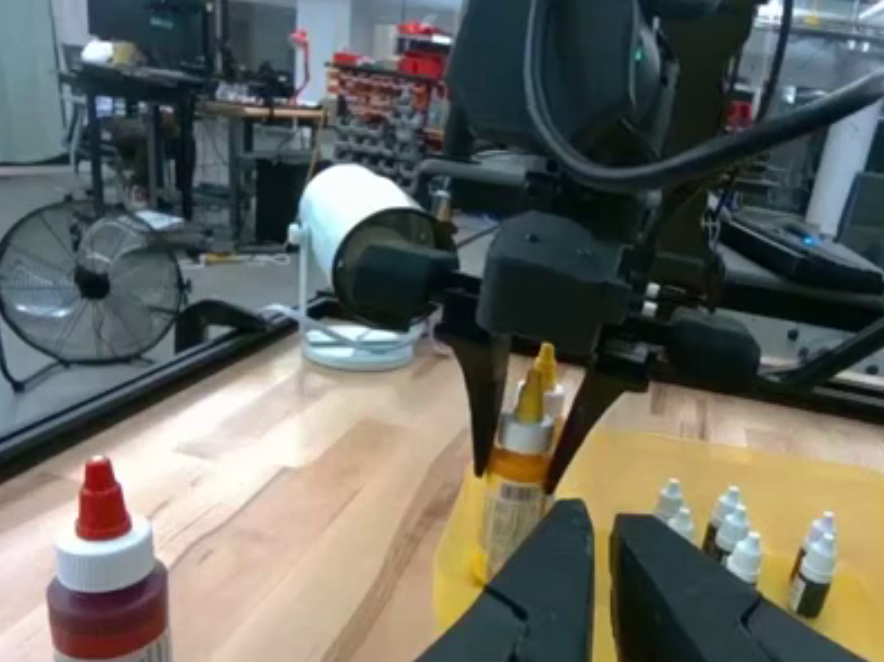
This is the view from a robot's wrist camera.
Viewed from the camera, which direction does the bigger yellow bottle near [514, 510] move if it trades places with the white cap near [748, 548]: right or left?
right

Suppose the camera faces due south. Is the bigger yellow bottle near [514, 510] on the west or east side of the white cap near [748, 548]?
east

